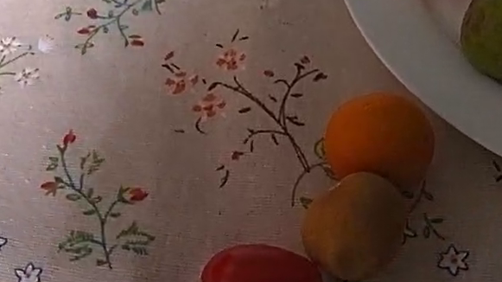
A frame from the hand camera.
From the camera's view, to reach the yellowish fruit located at <353, 227>, which way must the red tomato located at <247, 281> travel horizontally?
Options: right | left
right

Ignoring left and right, is the yellowish fruit located at <353, 227> up or down from the red tomato located at <247, 281> in the picture?
Options: down | up
up

Is the yellowish fruit located at <353, 227> slimmer than 5.6 cm?
Options: No | Yes
Yes

